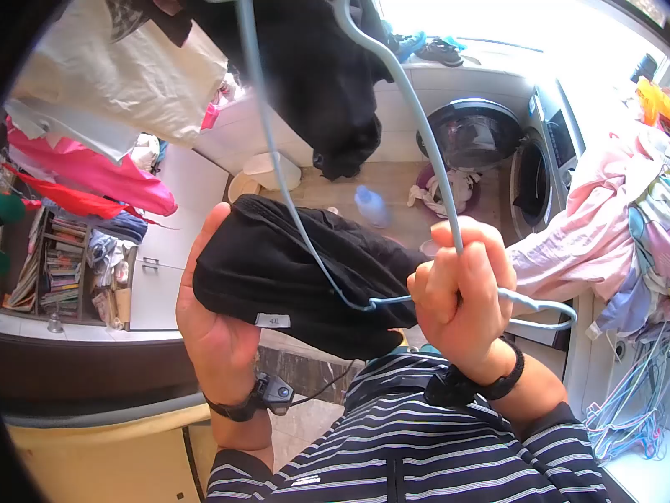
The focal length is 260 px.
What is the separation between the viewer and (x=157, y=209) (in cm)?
84.3

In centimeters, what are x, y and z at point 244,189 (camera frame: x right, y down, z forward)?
(-65.9, -44.7, 174.0)

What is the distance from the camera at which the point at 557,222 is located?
0.455 meters

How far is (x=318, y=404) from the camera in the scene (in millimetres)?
1235

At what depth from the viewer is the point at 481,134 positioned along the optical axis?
76.2cm

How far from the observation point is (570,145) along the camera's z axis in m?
0.413

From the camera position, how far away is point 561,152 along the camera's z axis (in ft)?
1.501

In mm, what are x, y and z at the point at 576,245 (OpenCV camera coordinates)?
(517, -21, 368)

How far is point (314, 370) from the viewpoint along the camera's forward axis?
1.303 m

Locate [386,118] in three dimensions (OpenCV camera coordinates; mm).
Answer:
(266, -740, 1262)

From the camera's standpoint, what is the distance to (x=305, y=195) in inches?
61.72

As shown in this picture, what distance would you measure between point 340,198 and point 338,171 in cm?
103.0

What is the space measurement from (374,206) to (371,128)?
620mm

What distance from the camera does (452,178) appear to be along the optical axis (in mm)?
1159

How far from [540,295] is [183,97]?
1.015 metres
